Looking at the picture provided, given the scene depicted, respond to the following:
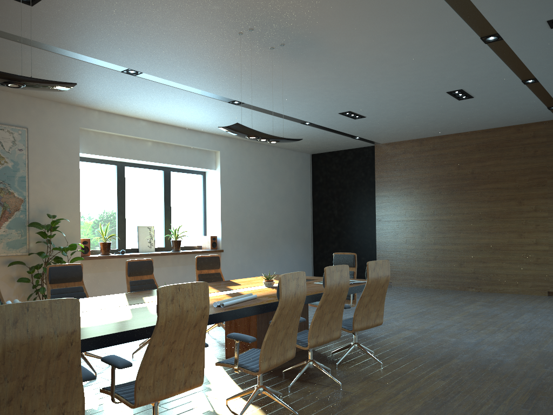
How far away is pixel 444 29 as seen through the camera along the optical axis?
545 centimetres

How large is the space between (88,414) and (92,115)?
6.28m

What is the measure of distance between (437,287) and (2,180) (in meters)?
9.40

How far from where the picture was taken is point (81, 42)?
566 cm

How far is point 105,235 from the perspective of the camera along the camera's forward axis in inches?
356

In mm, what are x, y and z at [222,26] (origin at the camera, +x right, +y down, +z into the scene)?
(-598, -2241, 5274)

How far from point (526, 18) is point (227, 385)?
16.3 ft

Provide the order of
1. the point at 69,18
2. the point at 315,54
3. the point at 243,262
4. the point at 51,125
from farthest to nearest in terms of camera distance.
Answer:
the point at 243,262
the point at 51,125
the point at 315,54
the point at 69,18

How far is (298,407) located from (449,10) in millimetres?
4206

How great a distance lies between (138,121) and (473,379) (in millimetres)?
7587

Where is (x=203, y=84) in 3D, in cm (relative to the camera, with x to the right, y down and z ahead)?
(-111, -222, 730)

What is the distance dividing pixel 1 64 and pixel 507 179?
982cm

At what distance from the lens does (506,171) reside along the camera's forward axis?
10.6 meters

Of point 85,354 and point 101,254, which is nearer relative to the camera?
point 85,354

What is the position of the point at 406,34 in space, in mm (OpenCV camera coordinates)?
(1511, -2271, 5566)

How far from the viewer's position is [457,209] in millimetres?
11313

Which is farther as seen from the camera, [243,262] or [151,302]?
[243,262]

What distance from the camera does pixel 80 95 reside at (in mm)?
7793

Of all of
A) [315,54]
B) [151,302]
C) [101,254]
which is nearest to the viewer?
[151,302]

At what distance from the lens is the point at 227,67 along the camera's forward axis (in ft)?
21.6

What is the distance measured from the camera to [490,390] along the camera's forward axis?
4.24 m

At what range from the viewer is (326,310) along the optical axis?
436cm
